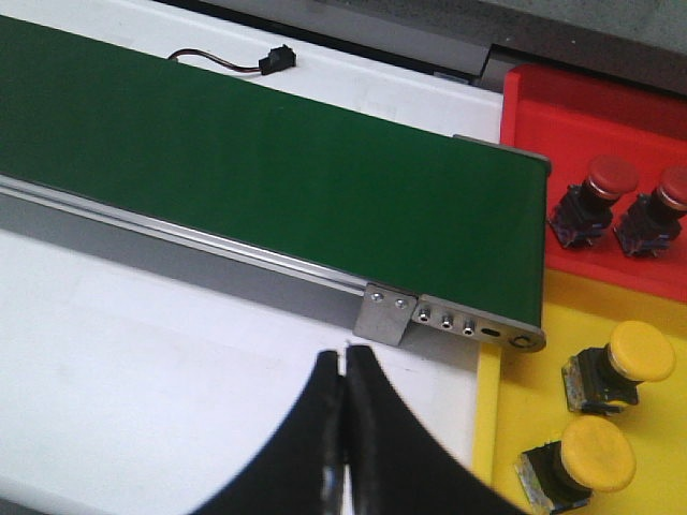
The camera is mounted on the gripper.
Question: Give the green conveyor's coordinates in the camera frame, in centimetres, with axes x right, y forward, z up.
Answer: (-1.5, 36.5, 3.7)

